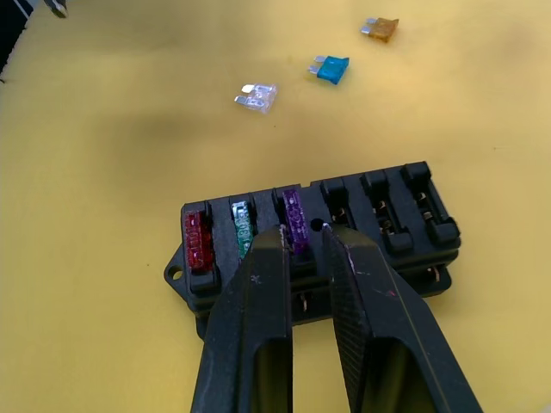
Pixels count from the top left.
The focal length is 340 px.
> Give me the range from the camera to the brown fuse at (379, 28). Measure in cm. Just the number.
19.6
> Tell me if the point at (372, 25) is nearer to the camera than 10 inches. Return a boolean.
True
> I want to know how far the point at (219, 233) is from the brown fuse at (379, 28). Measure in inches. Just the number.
6.3
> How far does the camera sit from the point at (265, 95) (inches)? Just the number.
6.9
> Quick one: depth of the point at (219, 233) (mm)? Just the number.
117
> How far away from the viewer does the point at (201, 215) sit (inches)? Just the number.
4.6
